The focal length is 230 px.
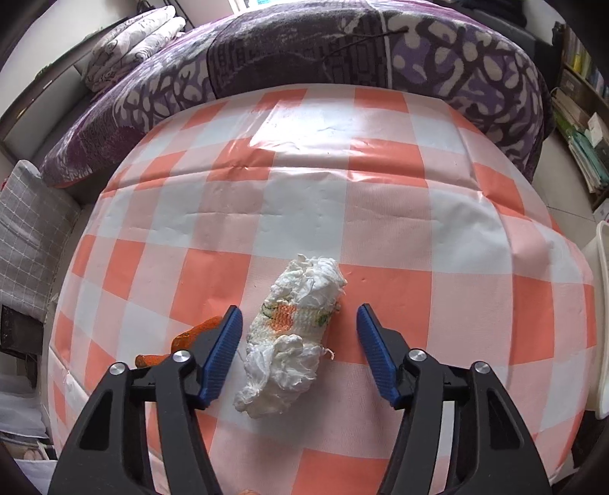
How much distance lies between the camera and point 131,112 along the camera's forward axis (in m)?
0.329

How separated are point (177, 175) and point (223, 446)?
22.9 cm

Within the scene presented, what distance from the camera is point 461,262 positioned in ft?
0.383

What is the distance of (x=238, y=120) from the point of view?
8.83 inches

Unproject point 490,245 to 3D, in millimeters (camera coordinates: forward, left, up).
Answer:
(113, -121, 4)

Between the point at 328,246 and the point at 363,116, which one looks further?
the point at 363,116

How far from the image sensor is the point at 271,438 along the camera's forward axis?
103 mm

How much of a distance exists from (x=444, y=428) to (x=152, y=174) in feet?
1.089

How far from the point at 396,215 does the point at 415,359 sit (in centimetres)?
9.2

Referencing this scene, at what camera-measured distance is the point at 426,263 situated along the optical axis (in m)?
0.124

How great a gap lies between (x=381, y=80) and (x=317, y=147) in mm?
179

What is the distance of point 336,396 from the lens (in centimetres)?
10.8

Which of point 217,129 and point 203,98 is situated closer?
point 217,129

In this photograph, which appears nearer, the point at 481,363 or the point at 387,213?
the point at 481,363

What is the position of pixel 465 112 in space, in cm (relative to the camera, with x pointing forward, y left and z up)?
(22.1, -23.1, 19.4)

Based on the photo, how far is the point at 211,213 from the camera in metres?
0.171

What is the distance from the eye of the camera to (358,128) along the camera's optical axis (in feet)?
0.589
